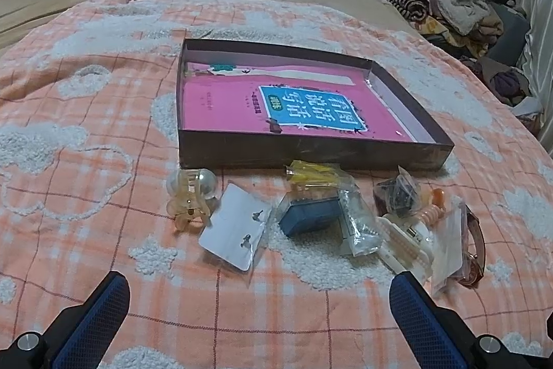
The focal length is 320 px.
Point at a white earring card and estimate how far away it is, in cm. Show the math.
Position in the image: (235, 230)
Opposite edges: (212, 214), (262, 240)
Span in pixels = sqrt((262 - 212)**2 + (240 - 214)**2) = 56 px
Real span ~ 4.1 cm
Depth = focal length * real span / span in pixels = 320 * 4.1 / 56 = 23.4 cm
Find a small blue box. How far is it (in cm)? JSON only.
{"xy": [310, 214], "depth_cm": 23.5}
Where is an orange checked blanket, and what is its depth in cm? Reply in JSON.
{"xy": [0, 222], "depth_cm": 20.1}
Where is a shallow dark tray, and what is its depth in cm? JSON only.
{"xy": [310, 155], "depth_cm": 28.3}
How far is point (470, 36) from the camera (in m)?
1.398
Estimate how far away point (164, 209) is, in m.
0.242
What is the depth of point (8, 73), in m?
0.321
